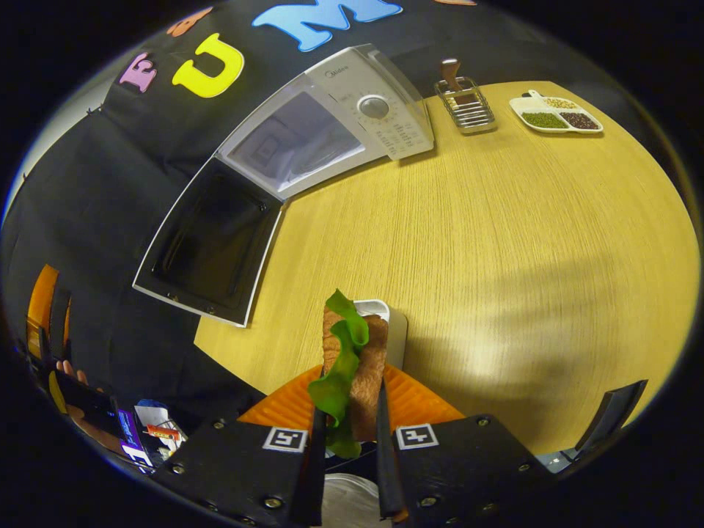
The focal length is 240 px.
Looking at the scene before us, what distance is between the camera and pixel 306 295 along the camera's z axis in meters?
0.371

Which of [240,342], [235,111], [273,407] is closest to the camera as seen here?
[273,407]

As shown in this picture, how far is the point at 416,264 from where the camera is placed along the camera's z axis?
0.277 m

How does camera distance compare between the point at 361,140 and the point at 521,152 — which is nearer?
the point at 521,152

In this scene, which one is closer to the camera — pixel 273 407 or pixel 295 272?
pixel 273 407

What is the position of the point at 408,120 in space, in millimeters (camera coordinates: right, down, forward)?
(82, -238, 277)

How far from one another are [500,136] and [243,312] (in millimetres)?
598

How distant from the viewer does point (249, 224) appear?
48.2 cm

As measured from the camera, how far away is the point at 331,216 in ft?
1.404

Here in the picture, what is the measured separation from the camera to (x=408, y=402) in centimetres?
8.8

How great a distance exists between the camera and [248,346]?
413 mm

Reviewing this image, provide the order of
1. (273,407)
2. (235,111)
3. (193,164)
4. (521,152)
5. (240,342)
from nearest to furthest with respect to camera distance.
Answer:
1. (273,407)
2. (521,152)
3. (240,342)
4. (235,111)
5. (193,164)

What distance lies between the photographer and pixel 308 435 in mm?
61

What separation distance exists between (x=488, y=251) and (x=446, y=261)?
0.051 m

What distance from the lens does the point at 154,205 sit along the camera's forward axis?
3.325 ft

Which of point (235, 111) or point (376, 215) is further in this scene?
point (235, 111)

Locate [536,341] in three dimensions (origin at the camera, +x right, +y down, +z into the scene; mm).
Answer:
(169, 79, 155)

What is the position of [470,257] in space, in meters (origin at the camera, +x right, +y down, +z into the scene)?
(0.132, -0.009, 0.238)

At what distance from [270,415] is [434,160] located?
409 mm

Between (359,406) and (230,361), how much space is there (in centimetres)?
46.2

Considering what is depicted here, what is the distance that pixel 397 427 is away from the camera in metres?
0.070

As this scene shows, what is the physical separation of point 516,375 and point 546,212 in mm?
200

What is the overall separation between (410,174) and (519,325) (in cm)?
30.1
